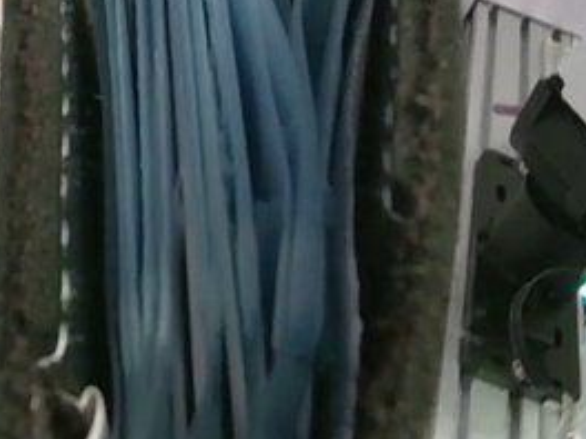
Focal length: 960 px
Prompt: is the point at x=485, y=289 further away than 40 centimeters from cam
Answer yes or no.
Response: yes

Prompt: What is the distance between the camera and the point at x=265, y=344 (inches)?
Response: 2.7 inches

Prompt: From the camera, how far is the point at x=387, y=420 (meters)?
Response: 0.064 meters

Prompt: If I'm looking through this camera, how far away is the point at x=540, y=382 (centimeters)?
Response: 57.7 centimeters

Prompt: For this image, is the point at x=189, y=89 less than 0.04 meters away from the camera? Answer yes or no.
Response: no

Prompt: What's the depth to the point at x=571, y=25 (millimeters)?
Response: 876 millimeters

